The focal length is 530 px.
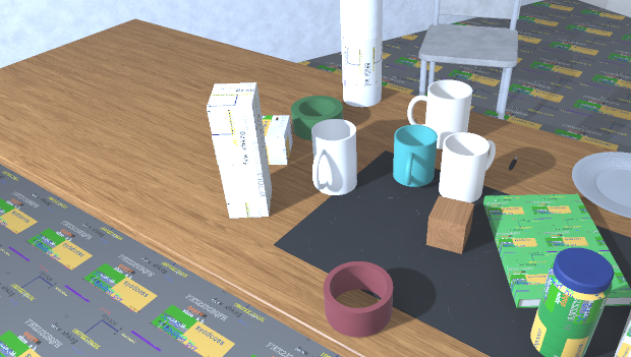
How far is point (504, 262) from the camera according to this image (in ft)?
2.521

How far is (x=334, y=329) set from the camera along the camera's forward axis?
2.305 feet

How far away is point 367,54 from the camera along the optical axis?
113.2cm

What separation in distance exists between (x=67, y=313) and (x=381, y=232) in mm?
1489

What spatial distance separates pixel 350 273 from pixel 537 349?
10.26 inches

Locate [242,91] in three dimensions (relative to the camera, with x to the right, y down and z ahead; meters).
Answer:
(-0.109, -0.132, 0.825)

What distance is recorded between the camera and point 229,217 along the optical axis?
90.8 centimetres

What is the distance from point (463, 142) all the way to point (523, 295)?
30.5cm

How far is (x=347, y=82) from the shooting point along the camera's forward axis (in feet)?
3.892

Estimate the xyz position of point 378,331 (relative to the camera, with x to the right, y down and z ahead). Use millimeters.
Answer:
(82, 201, 692)

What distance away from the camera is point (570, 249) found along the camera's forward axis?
598 mm

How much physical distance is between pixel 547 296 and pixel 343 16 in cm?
72.2

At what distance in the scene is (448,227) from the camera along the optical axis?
2.570 ft

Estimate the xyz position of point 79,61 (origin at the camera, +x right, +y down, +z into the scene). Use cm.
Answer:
(-63.0, -31.3, 149.4)

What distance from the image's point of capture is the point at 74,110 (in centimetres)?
126.4

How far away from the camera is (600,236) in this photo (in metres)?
0.786

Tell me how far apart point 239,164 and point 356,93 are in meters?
0.433
